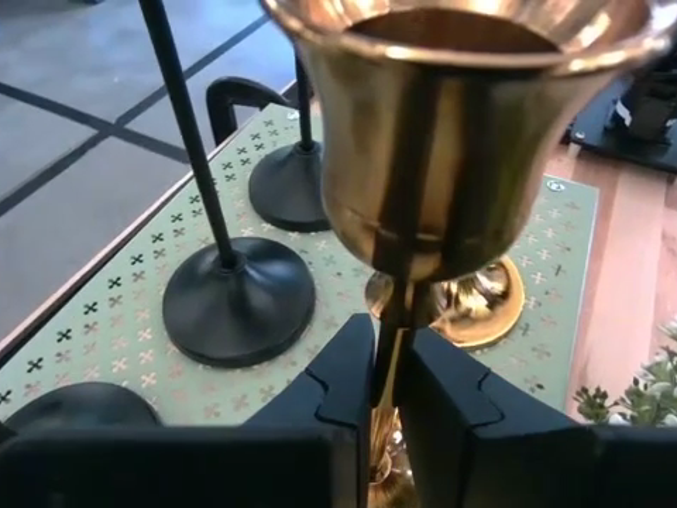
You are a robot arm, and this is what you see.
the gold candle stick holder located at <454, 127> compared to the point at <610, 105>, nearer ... the gold candle stick holder located at <454, 127>
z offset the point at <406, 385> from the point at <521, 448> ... 4.3 cm
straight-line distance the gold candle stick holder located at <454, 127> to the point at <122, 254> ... 22.9 cm
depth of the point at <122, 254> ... 24.3 cm
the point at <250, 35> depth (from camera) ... 268.4 cm
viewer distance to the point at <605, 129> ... 47.9 cm
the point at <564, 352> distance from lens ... 20.0 cm
